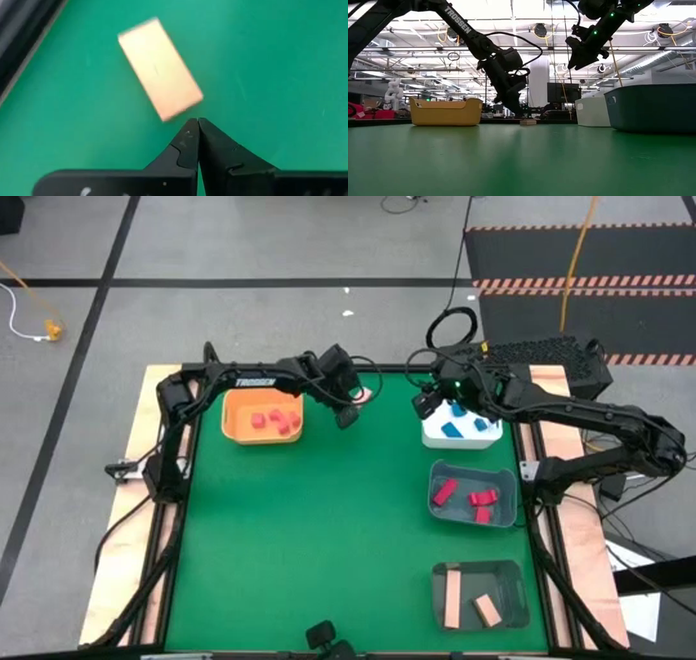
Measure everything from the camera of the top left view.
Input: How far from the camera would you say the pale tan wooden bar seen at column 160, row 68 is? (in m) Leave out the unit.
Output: 0.130
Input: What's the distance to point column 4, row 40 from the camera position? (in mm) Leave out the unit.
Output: 124
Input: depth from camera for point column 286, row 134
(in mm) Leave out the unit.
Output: 140
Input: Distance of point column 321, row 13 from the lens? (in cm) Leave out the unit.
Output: 15.9
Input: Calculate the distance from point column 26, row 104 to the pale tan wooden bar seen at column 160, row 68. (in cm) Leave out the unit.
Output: 8.8
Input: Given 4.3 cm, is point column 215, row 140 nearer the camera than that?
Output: Nope
